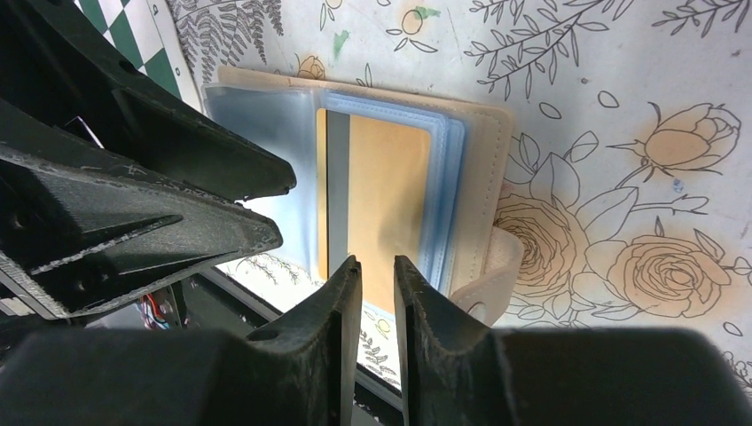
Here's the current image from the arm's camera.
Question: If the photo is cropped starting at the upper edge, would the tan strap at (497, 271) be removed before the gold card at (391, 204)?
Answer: no

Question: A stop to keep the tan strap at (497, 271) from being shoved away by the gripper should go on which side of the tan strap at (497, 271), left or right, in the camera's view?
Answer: right

